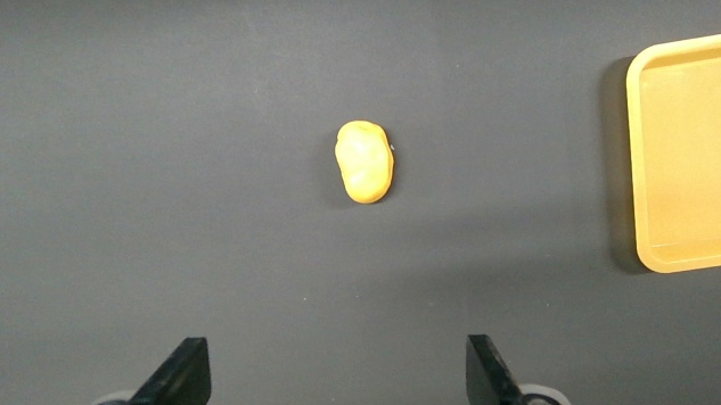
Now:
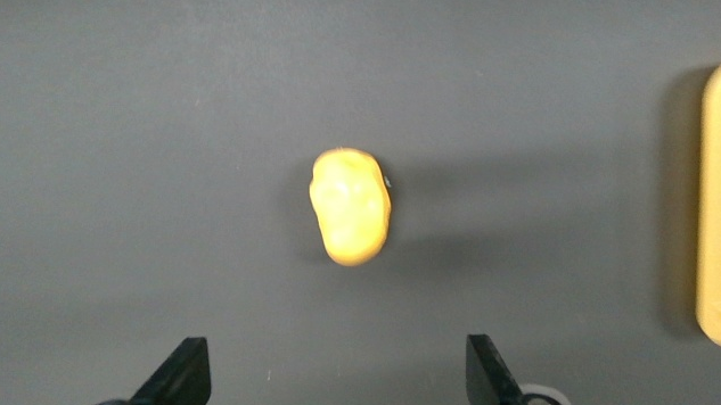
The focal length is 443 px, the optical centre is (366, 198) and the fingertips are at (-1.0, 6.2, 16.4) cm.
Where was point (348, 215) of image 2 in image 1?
[362, 165]
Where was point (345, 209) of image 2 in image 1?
[360, 160]
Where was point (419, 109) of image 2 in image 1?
[414, 93]
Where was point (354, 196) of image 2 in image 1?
[367, 151]
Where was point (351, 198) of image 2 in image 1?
[364, 152]
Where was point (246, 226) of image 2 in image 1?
[288, 180]
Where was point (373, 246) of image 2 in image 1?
[381, 189]
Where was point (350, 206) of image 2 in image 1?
[364, 158]
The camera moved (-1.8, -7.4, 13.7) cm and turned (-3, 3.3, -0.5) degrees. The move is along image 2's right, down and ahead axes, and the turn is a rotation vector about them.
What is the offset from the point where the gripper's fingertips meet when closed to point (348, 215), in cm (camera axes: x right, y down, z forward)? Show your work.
Match in image 1: (362, 165)
Lens distortion: small
With the camera's turn undone = (362, 165) rotated by (3, -3.3, 0.5) degrees = (337, 141)
Disparity in y = 141 - 215 = -74 px
Pixels from centre = 141 - 198 = -57 px
Depth = (focal length × move down - pixels from centre × move ahead) / disparity = (443 × (-7.4) - (-57) × 13.7) / (-74) = (-3278.2 - (-780.9)) / (-74) = -2497.3 / (-74) = 33.7 cm
Right of the camera = (x - centre x) × depth / focal length = (348 - 366) × 33.7 / 443 = -1.4 cm
Down from the camera = (y - centre y) × depth / focal length = (215 - 198) × 33.7 / 443 = 1.3 cm
From the fingertips = (right, down, depth) - fingertips = (-1.4, 1.3, 33.7) - (-1.0, 6.2, 16.4) = (-0.4, -4.9, 17.3) cm
Between the fingers? no
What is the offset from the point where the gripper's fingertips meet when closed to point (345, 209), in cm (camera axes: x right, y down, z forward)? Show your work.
Match in image 1: (360, 160)
Lens distortion: small
With the camera's turn undone = (360, 160) rotated by (3, -3.3, 0.5) degrees = (335, 136)
Disparity in y = 136 - 209 = -73 px
Pixels from centre = 136 - 198 = -62 px
Depth = (focal length × move down - pixels from centre × move ahead) / disparity = (443 × (-7.4) - (-62) × 13.7) / (-73) = (-3278.2 - (-849.4)) / (-73) = -2428.8 / (-73) = 33.3 cm
Right of the camera = (x - centre x) × depth / focal length = (345 - 366) × 33.3 / 443 = -1.6 cm
Down from the camera = (y - centre y) × depth / focal length = (209 - 198) × 33.3 / 443 = 0.8 cm
From the fingertips = (right, down, depth) - fingertips = (-1.6, 0.8, 33.3) - (-1.0, 6.2, 16.4) = (-0.6, -5.4, 16.9) cm
Between the fingers? no
